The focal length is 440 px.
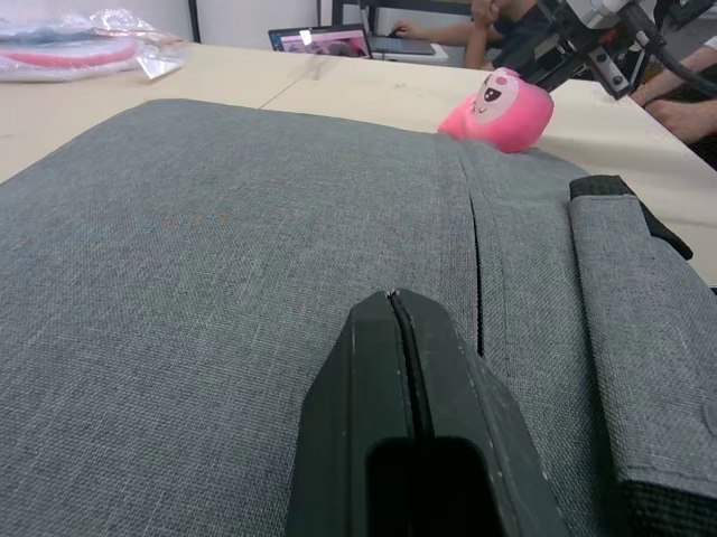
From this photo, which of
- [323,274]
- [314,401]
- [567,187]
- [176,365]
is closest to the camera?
[314,401]

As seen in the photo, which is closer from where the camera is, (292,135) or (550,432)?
(550,432)

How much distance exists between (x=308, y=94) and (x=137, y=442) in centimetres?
45.5

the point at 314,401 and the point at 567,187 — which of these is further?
the point at 567,187

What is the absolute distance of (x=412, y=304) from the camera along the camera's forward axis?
84 mm

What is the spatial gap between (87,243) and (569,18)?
29.6 cm

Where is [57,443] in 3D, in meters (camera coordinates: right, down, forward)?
(-0.056, 0.033, 0.082)

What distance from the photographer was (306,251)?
130 millimetres

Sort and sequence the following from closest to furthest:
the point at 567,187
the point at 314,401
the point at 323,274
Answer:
the point at 314,401 → the point at 323,274 → the point at 567,187

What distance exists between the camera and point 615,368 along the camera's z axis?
0.089m

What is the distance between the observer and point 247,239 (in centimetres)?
13.3

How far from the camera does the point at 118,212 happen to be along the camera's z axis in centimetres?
14.5

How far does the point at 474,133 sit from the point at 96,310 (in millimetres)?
236

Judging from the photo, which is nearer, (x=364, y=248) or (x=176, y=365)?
(x=176, y=365)

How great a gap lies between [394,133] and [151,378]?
0.567 feet

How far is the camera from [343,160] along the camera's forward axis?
0.186 meters

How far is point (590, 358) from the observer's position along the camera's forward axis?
10.0 cm

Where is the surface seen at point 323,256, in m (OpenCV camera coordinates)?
(-0.009, -0.003, 0.127)

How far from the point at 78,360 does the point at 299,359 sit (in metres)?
0.049

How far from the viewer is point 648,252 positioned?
0.415 ft

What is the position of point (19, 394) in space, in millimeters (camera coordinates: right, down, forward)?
(-68, 26, 89)

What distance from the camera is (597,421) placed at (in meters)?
0.087

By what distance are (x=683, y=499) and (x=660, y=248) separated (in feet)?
0.286
